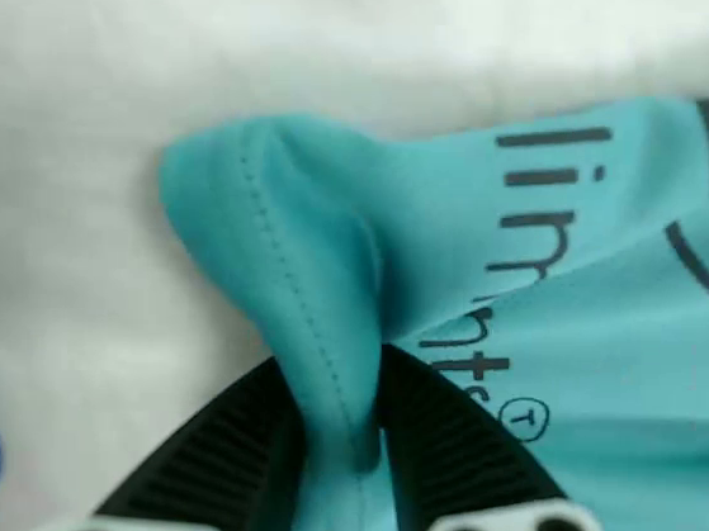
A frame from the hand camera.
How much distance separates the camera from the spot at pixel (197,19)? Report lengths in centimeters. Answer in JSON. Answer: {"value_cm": 7.8}
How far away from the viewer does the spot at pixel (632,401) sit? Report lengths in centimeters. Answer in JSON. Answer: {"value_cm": 12.2}
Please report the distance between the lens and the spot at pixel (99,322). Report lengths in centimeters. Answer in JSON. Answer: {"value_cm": 10.5}
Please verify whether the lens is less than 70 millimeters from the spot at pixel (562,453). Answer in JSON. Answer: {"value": false}
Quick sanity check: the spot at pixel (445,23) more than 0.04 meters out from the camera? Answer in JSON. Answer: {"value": true}
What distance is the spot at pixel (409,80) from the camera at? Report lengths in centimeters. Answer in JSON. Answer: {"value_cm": 8.2}
